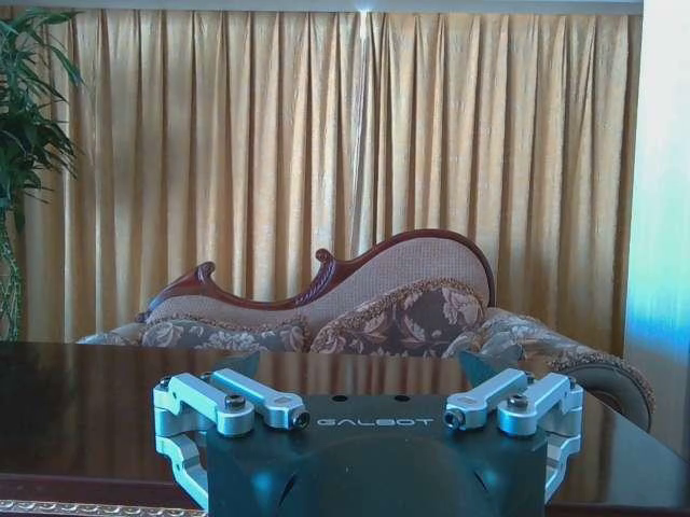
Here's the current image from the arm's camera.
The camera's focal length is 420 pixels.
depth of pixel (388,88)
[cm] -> ~250.9 cm
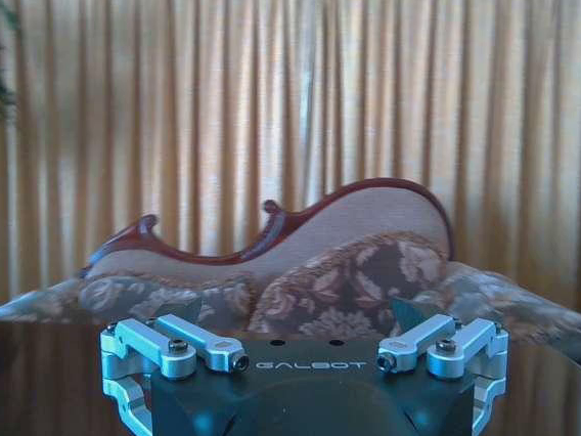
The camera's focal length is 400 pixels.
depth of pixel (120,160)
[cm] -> ~235.3 cm
